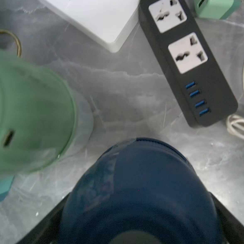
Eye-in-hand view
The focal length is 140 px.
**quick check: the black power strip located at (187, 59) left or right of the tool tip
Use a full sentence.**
The black power strip located at (187, 59) is positioned to the gripper's right.

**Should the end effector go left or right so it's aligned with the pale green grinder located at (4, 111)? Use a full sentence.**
In this image, the pale green grinder located at (4, 111) sits on the gripper's left.

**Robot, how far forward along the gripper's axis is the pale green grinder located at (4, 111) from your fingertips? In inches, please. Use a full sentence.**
Moving straight along its axis, the tool tip reaches the level of the pale green grinder located at (4, 111) after 0.3 inches.

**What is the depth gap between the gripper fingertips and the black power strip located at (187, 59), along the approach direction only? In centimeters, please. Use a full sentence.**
Depth-wise, along the approach, the black power strip located at (187, 59) lies in front of the fingers by 10.3 centimeters.

